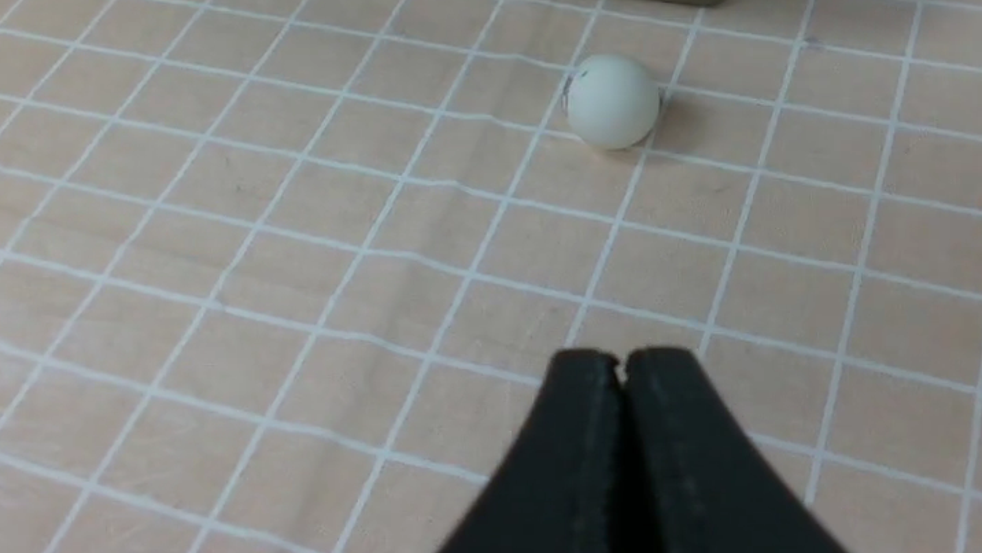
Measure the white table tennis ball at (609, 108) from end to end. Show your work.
Actual span: about 3.8 cm
Opposite edges: (597, 145), (626, 58)
Span in the image = sqrt((626 - 597)^2 + (145 - 58)^2) = 92 px
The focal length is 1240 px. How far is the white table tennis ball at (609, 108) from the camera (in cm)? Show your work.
Depth = focal length * actual span / span in the image = 1240 * 3.8 / 92 = 51.2 cm
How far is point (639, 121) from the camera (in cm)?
50.6
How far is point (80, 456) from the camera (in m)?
0.45
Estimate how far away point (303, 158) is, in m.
0.54
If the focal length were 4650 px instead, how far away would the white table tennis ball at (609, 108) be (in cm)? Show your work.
Depth = focal length * actual span / span in the image = 4650 * 3.8 / 92 = 192.1 cm
